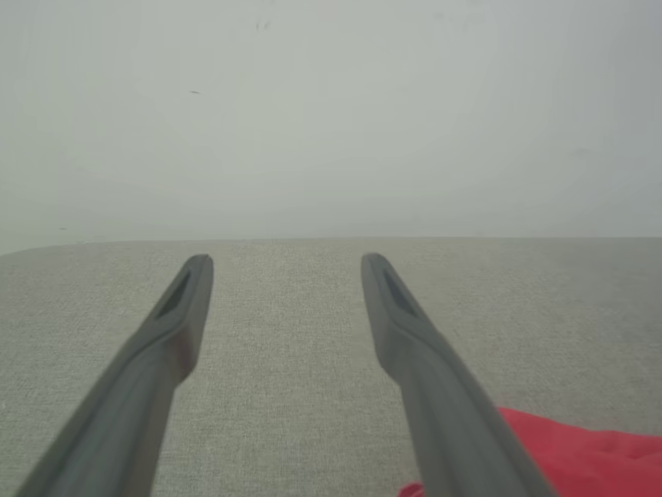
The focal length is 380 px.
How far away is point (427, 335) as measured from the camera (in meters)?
0.077

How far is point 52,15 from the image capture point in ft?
1.579

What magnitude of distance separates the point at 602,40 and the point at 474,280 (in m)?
0.473

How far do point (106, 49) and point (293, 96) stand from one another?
282 mm

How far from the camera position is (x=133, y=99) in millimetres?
552

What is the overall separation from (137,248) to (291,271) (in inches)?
8.31

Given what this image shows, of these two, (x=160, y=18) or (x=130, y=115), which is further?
(x=130, y=115)

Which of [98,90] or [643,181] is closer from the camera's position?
[98,90]

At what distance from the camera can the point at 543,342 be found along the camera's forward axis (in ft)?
1.076

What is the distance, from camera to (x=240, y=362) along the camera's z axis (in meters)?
0.294

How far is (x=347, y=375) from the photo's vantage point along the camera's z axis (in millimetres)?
288

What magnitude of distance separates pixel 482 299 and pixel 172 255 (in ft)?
1.144

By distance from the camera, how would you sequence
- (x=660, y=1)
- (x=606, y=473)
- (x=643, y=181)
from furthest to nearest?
(x=643, y=181)
(x=660, y=1)
(x=606, y=473)

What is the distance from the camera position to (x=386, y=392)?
0.907 feet

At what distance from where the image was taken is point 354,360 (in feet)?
0.990

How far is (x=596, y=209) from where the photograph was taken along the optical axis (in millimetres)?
736

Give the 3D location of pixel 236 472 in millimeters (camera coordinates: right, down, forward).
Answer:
(-57, 134, 222)

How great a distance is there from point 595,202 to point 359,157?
18.10 inches

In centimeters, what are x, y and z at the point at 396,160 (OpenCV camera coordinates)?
(10.9, -15.1, 64.6)

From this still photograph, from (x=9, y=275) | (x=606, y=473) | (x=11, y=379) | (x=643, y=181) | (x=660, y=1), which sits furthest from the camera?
(x=643, y=181)

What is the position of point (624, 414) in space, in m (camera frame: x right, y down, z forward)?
(0.202, 0.114, 0.271)

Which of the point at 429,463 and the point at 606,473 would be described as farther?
the point at 606,473

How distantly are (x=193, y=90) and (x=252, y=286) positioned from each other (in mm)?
353
